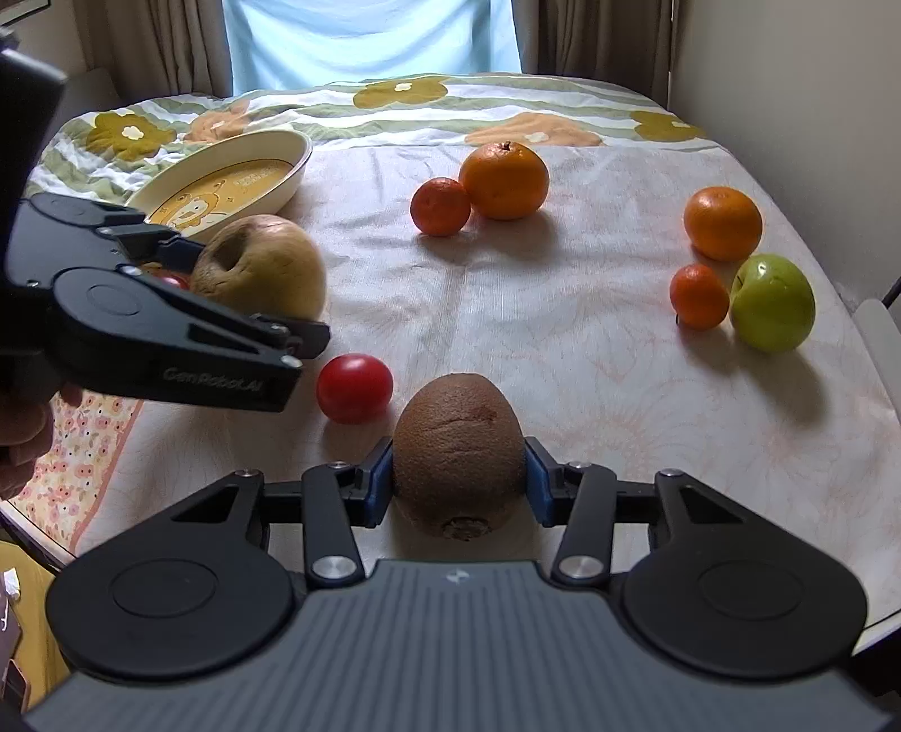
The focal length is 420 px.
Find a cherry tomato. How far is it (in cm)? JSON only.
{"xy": [353, 387], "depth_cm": 16.9}
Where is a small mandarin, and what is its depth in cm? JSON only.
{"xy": [440, 205], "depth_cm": 25.2}
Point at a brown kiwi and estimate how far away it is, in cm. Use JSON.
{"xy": [458, 456], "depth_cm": 11.6}
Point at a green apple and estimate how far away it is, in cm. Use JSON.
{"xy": [773, 301], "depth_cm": 17.1}
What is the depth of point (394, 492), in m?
0.124
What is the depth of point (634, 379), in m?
0.191
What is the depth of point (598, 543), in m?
0.064
